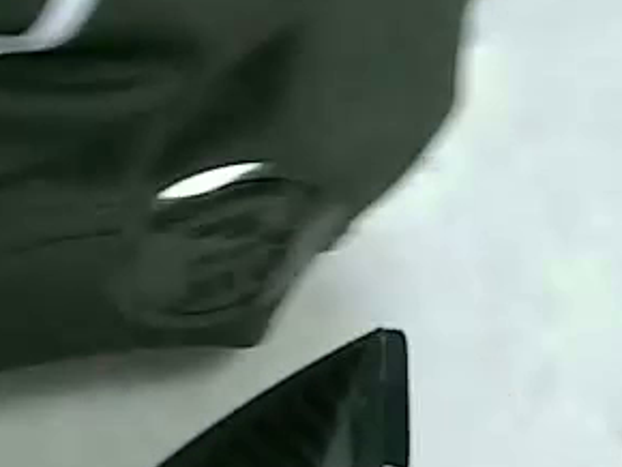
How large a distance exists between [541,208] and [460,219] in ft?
0.06

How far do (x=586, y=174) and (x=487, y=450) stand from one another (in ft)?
0.21

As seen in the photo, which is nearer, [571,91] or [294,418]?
[294,418]

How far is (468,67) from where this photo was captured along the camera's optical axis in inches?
8.27

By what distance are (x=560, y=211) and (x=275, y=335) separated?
66 millimetres

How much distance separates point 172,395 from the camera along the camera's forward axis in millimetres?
176

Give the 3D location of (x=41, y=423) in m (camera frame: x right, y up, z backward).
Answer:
(-0.045, -0.032, -0.171)

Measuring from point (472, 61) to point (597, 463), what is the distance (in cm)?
8.9

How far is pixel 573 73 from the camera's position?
21.4cm

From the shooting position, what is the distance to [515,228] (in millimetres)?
197

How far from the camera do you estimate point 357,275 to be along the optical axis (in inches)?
7.42

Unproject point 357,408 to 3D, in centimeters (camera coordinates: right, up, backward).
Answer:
(0.6, -2.1, -11.9)

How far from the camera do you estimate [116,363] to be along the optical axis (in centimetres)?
17.7

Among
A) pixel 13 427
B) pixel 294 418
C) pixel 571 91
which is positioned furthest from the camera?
pixel 571 91

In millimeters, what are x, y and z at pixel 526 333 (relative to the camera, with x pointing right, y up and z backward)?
(42, -20, -188)

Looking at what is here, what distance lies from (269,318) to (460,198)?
5.3 cm

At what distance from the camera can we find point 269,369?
0.589 feet

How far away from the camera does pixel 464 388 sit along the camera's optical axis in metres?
0.18

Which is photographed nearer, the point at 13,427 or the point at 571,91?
the point at 13,427

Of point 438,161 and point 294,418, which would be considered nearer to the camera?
point 294,418

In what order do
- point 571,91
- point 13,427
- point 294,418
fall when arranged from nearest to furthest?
point 294,418 → point 13,427 → point 571,91

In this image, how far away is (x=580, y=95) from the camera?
0.21 metres
